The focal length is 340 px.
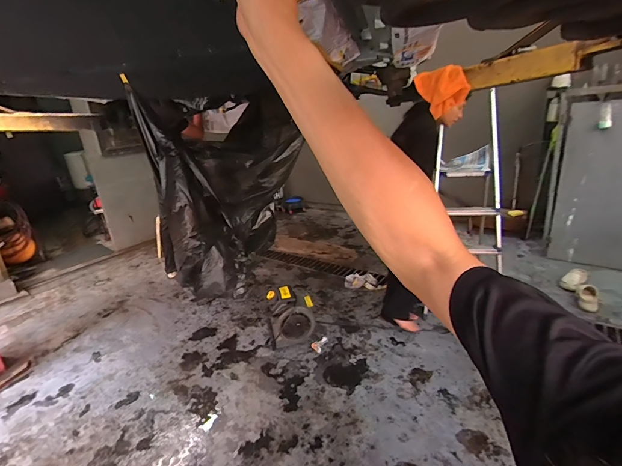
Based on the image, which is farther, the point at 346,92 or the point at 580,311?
the point at 580,311

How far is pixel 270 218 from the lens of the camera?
4.800 feet

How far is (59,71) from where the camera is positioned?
156.9 cm

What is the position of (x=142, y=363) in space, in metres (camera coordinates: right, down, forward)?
(-0.882, 0.683, 1.760)

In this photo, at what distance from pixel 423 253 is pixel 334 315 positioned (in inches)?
69.53

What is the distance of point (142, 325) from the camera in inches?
81.48

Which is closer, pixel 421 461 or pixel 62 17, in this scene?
pixel 421 461

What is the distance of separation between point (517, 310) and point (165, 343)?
78.23 inches

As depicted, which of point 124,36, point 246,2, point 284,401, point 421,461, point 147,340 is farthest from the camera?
point 147,340

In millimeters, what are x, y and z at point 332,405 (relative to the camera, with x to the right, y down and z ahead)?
(94, 735, 1430)

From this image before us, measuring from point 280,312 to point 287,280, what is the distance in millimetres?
721

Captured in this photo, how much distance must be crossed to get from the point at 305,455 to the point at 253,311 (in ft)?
3.352

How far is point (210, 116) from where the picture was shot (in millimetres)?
2512

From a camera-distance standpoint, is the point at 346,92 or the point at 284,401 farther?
the point at 284,401

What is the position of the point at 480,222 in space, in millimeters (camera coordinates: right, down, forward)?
(1322, -82, 2618)

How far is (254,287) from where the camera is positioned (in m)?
2.423

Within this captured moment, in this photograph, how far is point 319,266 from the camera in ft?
9.063

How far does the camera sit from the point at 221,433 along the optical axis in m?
1.347

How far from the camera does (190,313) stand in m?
2.149

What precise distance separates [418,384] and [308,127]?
1476mm

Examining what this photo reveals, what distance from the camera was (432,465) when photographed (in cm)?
116.4

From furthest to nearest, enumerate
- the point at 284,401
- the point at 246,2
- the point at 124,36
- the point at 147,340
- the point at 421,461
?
1. the point at 147,340
2. the point at 124,36
3. the point at 284,401
4. the point at 421,461
5. the point at 246,2

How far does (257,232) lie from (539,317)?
1.250 meters
